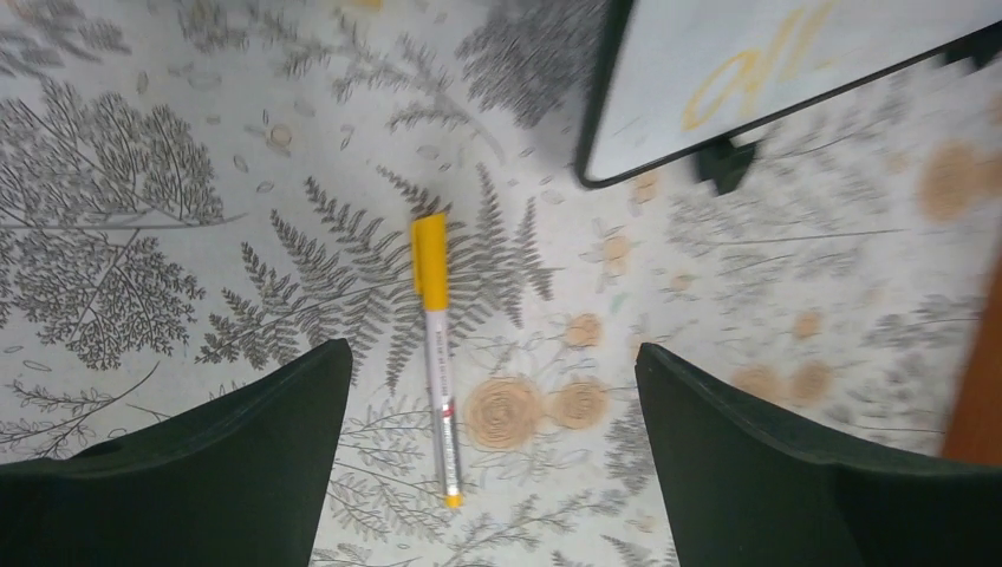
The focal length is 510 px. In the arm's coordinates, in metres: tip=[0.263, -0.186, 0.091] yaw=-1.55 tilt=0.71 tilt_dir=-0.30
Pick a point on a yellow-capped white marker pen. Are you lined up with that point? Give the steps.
Yellow-capped white marker pen: pixel (435, 354)
Spot straight below the gripper: (451, 295)
Error right in the picture ≈ -0.008 m
Error up in the picture ≈ -0.027 m
Picture right, in the arm's axes = (cos(yaw), sin(yaw)) = (cos(-1.55), sin(-1.55)) = (0.021, -1.000)
Picture up, in the arm's axes = (-sin(yaw), cos(yaw)) = (1.000, 0.021)
Move = error right × picture right + error up × picture up = -0.008 × (0.021, -1.000) + (-0.027) × (1.000, 0.021) = (-0.027, 0.007) m
New position = tip + move = (0.263, -0.186) + (-0.027, 0.007) = (0.236, -0.179) m
Distance to move = √((-0.027)² + 0.007²) = 0.028 m
Lined up (within 0.02 m)? 0.028 ≥ 0.02, so no
